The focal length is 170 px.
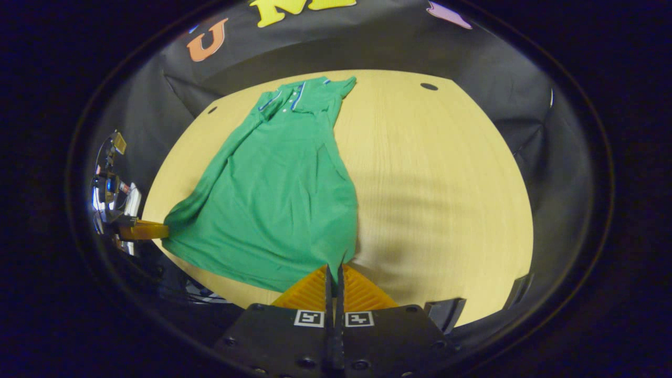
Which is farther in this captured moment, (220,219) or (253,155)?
(253,155)

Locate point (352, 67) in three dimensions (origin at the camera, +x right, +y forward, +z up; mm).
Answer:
(52, 433, 502)

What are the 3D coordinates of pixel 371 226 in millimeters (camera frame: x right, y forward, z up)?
(40, 193, -44)

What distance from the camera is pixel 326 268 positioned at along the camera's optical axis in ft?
0.435

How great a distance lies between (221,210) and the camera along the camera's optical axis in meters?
0.229

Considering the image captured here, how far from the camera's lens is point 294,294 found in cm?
8.6

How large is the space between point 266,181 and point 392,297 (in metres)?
0.251

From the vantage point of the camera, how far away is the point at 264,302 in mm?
156

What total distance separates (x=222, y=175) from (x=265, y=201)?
13.2cm

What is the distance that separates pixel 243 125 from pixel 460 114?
513 mm

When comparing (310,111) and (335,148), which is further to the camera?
(310,111)

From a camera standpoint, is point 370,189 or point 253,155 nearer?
point 370,189

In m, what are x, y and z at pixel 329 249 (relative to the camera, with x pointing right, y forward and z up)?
(-0.008, 0.165, -0.066)

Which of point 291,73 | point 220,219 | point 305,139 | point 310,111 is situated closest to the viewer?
point 220,219

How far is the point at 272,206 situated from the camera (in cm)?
22.2

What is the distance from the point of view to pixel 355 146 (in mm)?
257

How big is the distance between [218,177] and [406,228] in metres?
0.332

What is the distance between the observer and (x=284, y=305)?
7.3 centimetres

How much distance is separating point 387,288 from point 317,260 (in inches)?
3.44

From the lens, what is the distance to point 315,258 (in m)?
0.171

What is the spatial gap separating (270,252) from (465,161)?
328 mm

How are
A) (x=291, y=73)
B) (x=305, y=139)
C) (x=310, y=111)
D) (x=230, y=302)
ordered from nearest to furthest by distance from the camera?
(x=230, y=302)
(x=305, y=139)
(x=310, y=111)
(x=291, y=73)

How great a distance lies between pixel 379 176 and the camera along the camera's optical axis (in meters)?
0.224
